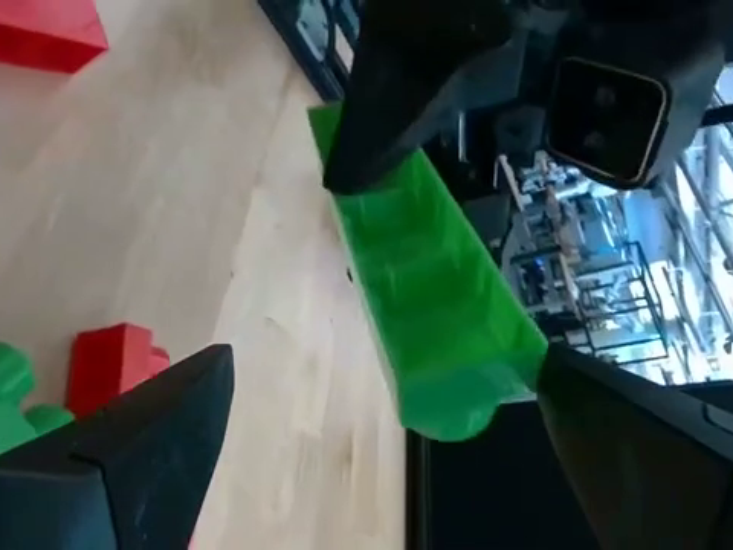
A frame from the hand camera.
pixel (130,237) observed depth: 267 mm
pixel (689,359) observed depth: 4193 mm
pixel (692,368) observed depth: 4186 mm
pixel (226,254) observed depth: 340 mm
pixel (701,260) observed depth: 4238 mm
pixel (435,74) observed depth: 162 mm
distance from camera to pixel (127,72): 294 mm
